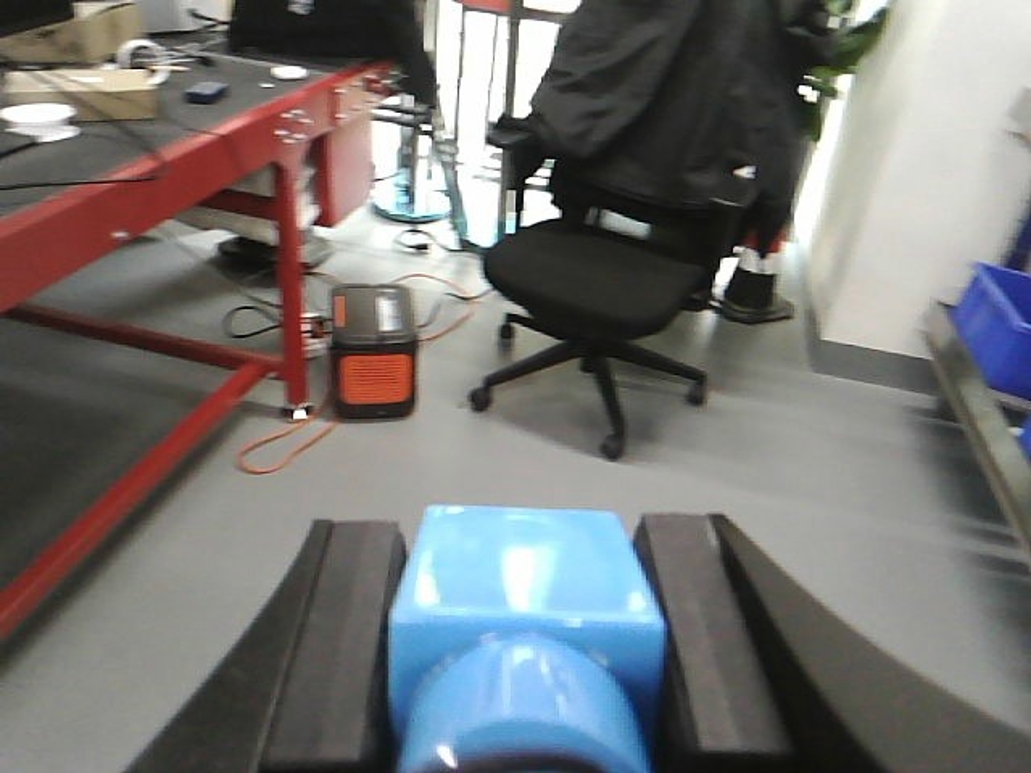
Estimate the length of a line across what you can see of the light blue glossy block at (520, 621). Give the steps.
Physical size: about 3.0 cm
Edge pixels: (390, 621), (662, 621)
Size in pixels = 662 - 390 = 272 px
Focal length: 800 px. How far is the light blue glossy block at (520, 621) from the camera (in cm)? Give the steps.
Distance = focal length * physical size / size in pixels = 800 * 3.0 / 272 = 8.8 cm
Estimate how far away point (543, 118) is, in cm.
196.8
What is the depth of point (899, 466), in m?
1.997
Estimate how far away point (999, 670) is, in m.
1.499
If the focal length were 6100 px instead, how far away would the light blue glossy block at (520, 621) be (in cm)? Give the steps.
Distance = focal length * physical size / size in pixels = 6100 * 3.0 / 272 = 67.3 cm
